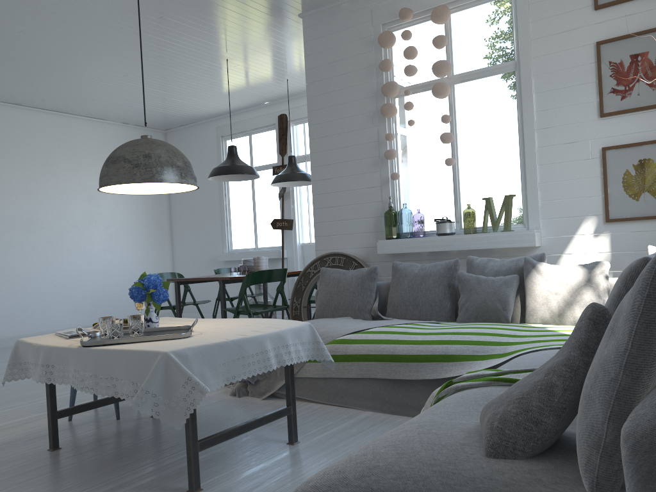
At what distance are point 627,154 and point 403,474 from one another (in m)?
3.67

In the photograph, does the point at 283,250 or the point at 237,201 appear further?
the point at 237,201

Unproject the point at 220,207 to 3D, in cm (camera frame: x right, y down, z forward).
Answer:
(-193, -88, 1021)

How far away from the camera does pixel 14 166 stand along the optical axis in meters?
8.68

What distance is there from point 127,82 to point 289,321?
19.0 ft

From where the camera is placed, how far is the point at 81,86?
8.01 metres

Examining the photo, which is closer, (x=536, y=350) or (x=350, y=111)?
(x=536, y=350)

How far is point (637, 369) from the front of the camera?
1.20m

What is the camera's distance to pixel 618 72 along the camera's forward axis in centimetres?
430

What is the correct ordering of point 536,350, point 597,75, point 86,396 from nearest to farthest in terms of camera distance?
point 536,350 < point 597,75 < point 86,396

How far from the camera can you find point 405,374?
3824mm

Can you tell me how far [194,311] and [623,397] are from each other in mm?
10047

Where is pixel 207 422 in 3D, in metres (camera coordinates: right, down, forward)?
(-0.84, 1.16, 3.96)

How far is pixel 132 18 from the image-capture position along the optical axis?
19.4 ft

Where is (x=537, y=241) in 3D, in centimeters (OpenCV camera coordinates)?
(170, -12, 461)

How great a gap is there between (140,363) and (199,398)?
349 millimetres

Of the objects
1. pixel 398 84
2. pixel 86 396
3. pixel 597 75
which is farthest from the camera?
pixel 398 84

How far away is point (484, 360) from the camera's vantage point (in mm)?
3511

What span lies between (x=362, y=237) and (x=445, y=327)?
70.1 inches

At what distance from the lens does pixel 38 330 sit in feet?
29.1

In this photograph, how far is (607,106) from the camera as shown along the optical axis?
171 inches

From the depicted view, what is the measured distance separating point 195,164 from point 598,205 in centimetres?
776

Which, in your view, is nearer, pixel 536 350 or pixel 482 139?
pixel 536 350
